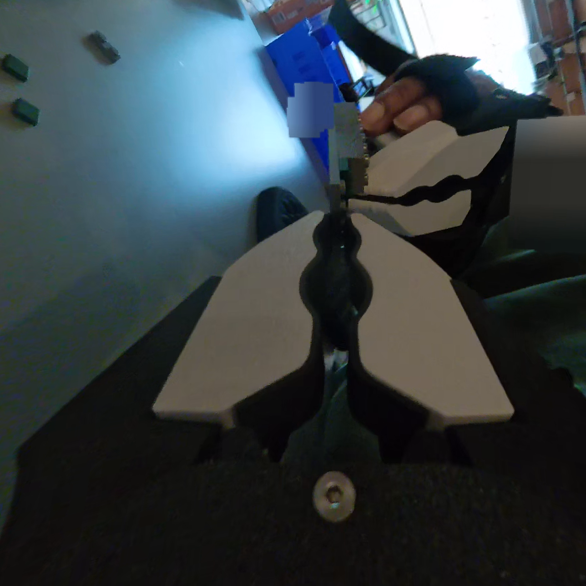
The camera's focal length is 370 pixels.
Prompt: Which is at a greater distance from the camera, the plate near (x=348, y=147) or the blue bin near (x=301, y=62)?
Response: The blue bin

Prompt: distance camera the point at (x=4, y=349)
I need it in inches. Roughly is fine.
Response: 5 inches

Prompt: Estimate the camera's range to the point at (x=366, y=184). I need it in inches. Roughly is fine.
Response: 5 inches

